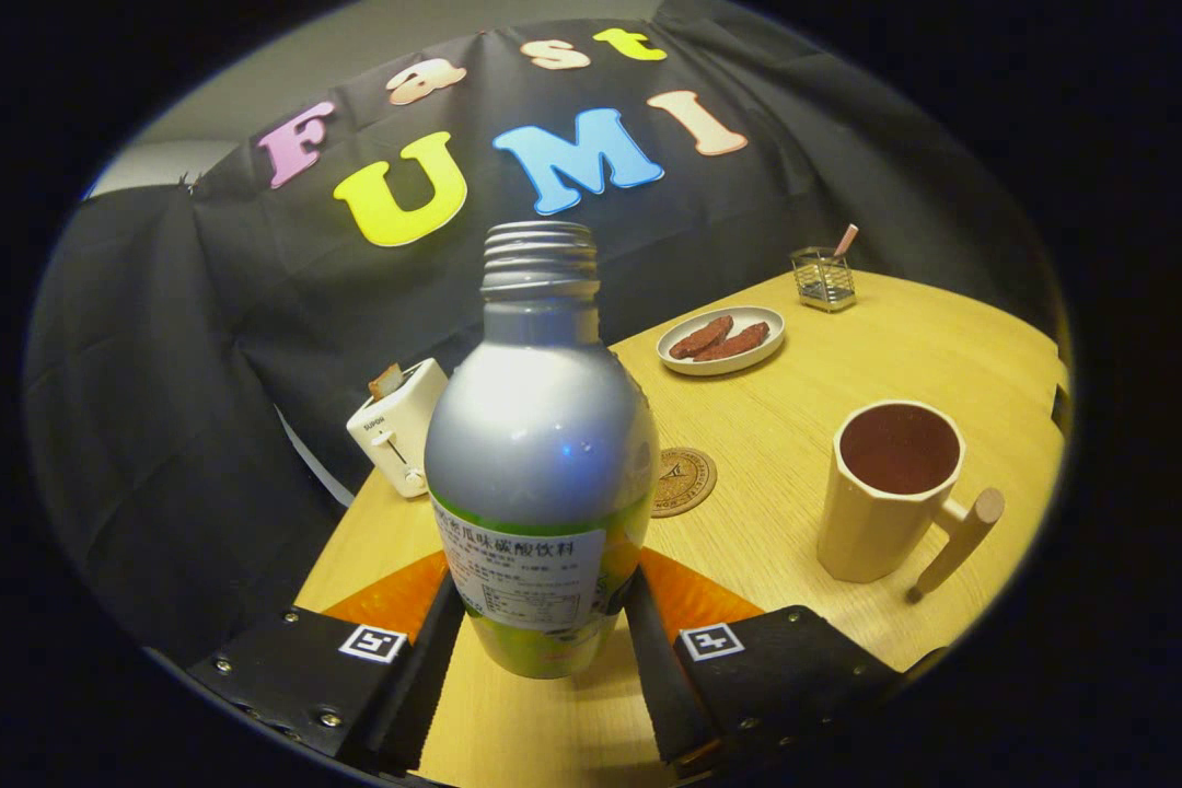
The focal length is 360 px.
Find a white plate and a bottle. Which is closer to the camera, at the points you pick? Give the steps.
White plate: pixel (748, 315), depth ≈ 49.8 cm
Bottle: pixel (543, 436), depth ≈ 7.4 cm
Compare the depths: 7.4 < 49.8
Closer: bottle
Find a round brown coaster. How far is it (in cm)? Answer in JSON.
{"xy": [690, 468], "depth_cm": 29.4}
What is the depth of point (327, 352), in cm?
70.0
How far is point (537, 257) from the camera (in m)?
0.075
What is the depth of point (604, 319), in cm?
73.0
